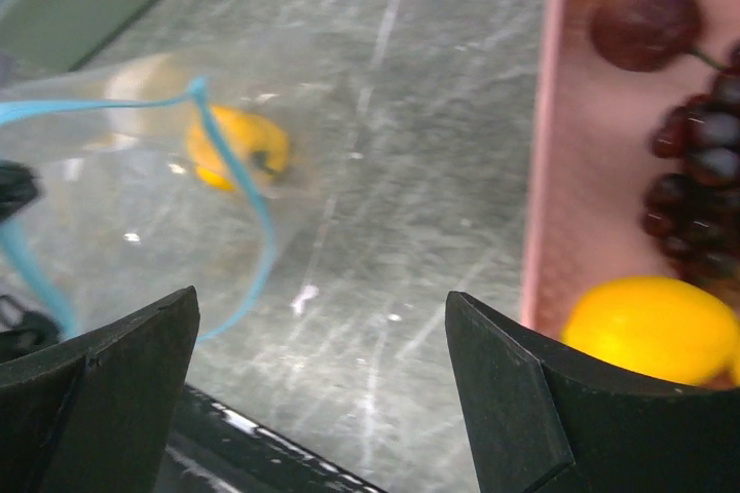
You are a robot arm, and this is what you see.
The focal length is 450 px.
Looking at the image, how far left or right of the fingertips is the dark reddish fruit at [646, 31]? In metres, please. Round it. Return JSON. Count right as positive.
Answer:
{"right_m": 0.20}
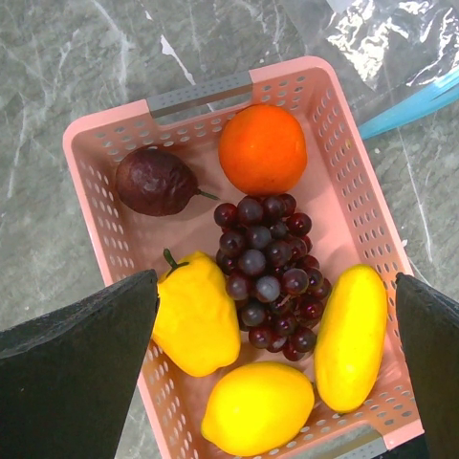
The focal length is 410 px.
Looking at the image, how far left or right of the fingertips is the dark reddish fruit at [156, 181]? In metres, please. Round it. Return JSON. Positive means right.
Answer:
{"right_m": -0.10}
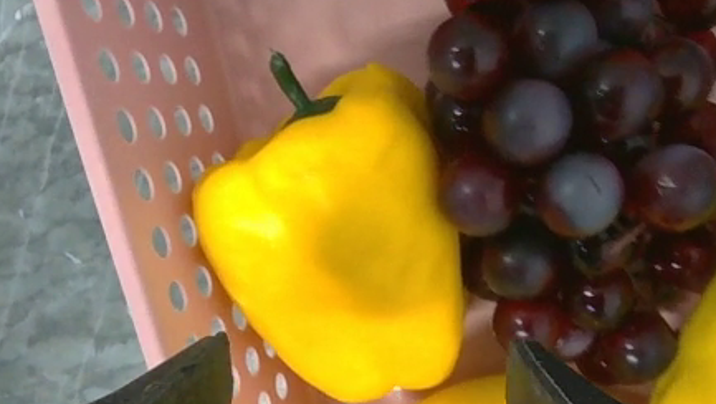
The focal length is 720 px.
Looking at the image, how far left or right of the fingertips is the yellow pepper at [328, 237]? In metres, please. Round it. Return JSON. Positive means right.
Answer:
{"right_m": -0.01}
